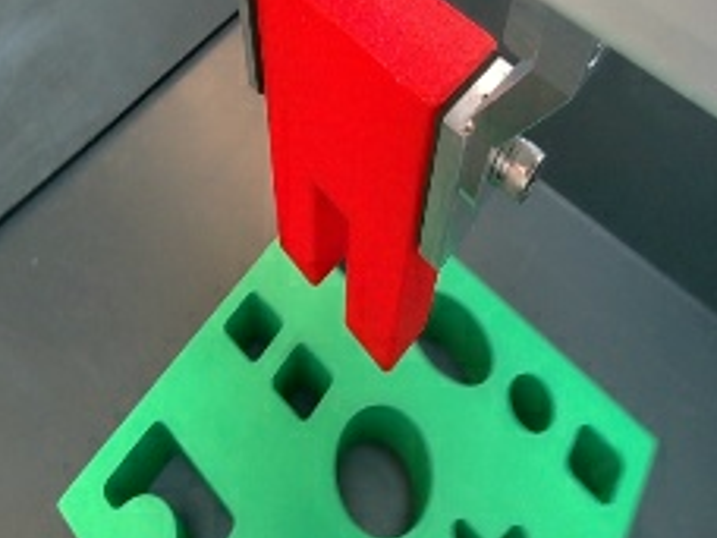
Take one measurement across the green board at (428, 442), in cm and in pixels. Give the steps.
Physical size ≈ 29.9 cm
Edge pixels: (108, 442), (652, 442)
Size in pixels = 652 - 108 = 544 px
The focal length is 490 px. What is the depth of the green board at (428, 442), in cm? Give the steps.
Depth = focal length × physical size / size in pixels = 490 × 29.9 / 544 = 26.9 cm
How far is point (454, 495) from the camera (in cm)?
25.6
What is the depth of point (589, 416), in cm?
27.8
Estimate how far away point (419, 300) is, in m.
0.17
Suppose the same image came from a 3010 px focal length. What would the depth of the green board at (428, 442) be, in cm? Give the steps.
Depth = focal length × physical size / size in pixels = 3010 × 29.9 / 544 = 165.4 cm
